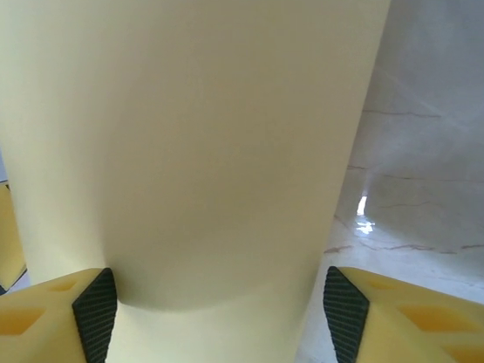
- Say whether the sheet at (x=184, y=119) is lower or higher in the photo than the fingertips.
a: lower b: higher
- b
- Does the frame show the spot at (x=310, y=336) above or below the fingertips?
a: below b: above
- a
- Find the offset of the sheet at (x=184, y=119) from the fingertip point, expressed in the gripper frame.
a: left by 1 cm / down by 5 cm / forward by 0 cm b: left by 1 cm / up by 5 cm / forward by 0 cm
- b
